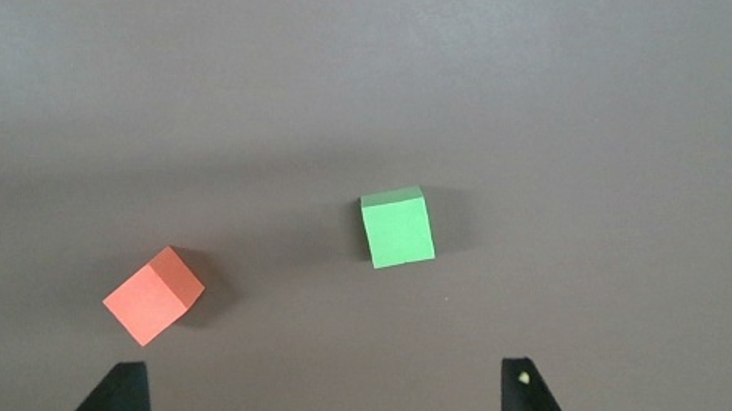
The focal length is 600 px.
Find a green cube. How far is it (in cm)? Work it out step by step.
Location: (396, 228)
Edge pixels: (390, 191), (404, 264)
Apparent span = √((404 − 390)² + (264 − 191)²) = 74 px
True span ≈ 7.1 cm
Distance from the camera = focal length × true span / apparent span = 600 × 7.1 / 74 = 57.6 cm
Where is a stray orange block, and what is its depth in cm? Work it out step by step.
Location: (154, 297)
Edge pixels: (135, 272), (176, 320)
Apparent span = √((176 − 135)² + (320 − 272)²) = 63 px
True span ≈ 6.1 cm
Distance from the camera = focal length × true span / apparent span = 600 × 6.1 / 63 = 58.1 cm
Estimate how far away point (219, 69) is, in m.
0.600
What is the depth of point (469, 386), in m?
0.639
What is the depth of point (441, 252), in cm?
62.0
